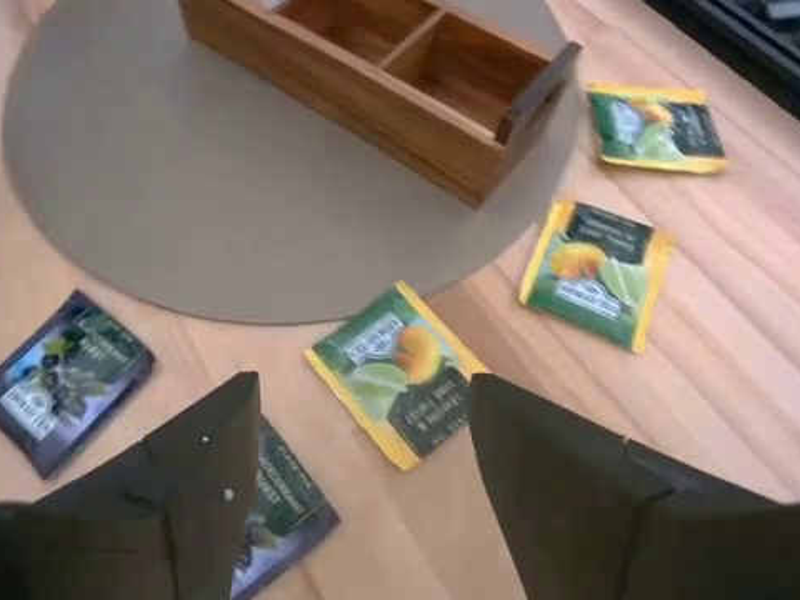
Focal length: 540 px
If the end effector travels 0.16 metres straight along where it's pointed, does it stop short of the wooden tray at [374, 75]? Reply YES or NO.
YES
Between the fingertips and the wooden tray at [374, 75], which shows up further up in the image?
the wooden tray at [374, 75]
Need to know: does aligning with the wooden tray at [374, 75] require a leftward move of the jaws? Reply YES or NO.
NO
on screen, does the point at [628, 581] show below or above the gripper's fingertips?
below
